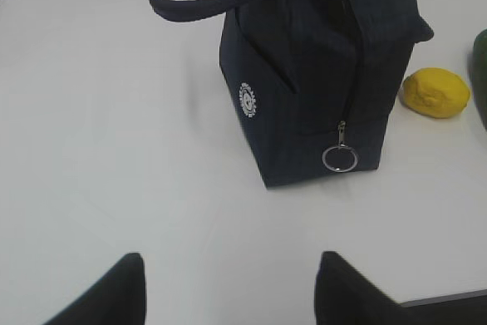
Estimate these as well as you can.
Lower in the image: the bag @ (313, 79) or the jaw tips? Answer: the jaw tips
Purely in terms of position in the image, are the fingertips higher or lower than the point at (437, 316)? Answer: higher
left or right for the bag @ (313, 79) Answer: right
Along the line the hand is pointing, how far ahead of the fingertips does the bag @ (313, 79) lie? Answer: about 220 millimetres
